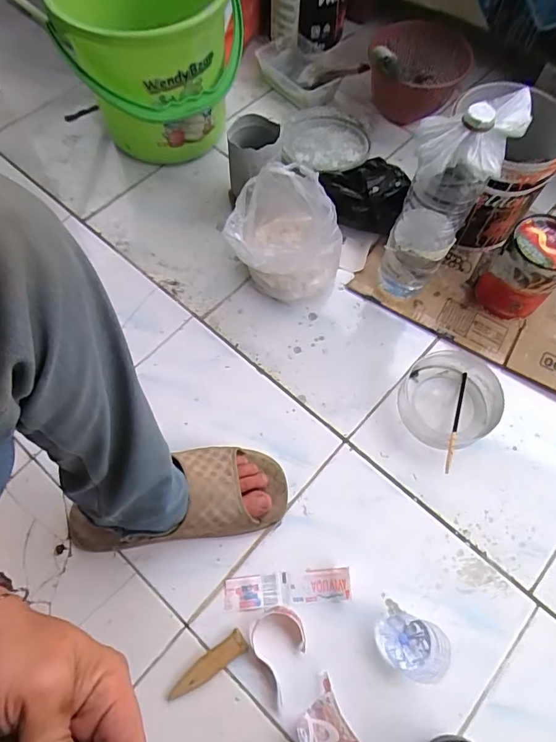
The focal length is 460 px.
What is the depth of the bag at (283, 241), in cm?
70.1
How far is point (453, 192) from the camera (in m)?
0.592
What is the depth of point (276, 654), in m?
0.524
